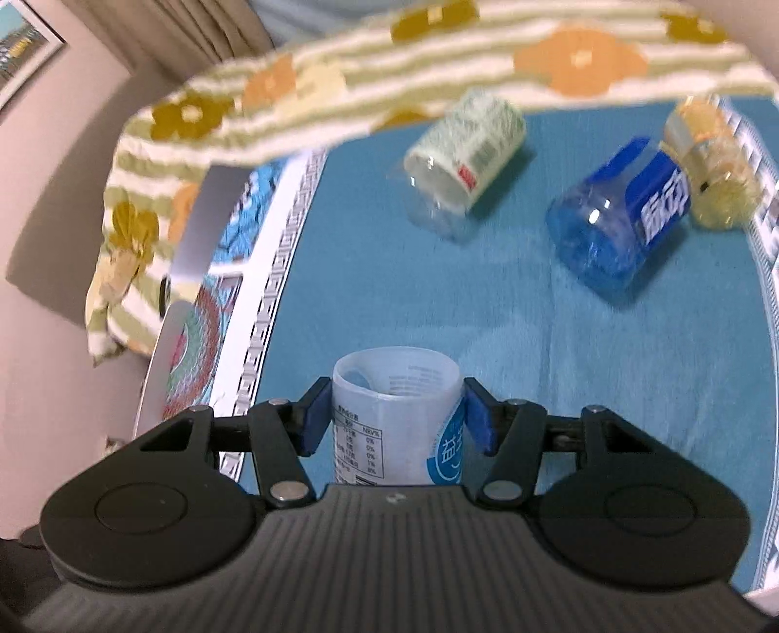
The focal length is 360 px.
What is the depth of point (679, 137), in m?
0.175
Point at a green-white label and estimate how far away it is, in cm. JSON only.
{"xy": [463, 161], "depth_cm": 22.8}
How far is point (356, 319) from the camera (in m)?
0.275
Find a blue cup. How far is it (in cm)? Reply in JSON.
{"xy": [619, 219], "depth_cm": 15.7}
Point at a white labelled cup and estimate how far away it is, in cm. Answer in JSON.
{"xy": [397, 418], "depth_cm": 11.1}
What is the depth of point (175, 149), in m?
0.933
